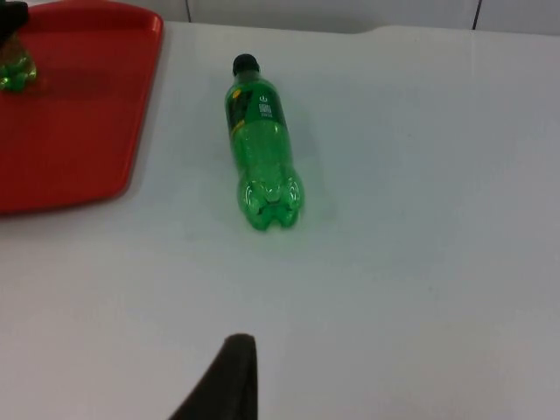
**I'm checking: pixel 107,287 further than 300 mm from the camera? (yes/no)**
yes

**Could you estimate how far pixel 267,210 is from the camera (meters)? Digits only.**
0.483

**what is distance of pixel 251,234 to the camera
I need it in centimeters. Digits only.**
50.4

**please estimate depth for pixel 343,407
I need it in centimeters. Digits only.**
39.6

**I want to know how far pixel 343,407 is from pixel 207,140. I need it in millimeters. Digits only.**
327

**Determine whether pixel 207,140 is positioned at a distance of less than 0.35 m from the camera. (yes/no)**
no

